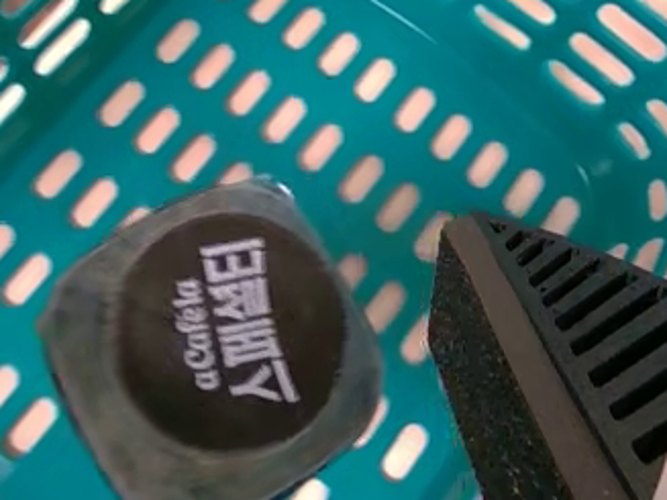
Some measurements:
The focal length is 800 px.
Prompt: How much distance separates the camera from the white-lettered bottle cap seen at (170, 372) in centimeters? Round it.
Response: 12

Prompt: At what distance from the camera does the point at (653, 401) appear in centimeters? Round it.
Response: 9

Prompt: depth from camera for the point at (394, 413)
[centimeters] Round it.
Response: 30

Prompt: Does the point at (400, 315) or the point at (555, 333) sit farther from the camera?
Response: point at (400, 315)

